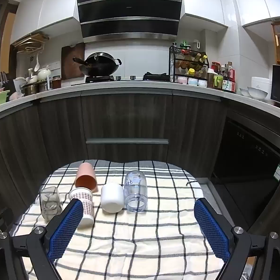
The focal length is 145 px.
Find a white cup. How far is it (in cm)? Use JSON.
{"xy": [112, 198], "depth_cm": 36.4}
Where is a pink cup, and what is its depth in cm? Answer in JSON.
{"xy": [86, 178], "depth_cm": 43.4}
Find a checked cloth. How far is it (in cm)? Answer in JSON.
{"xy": [148, 245], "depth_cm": 29.9}
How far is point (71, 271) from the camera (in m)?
0.22
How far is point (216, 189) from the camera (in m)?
1.00
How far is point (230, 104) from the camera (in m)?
0.76
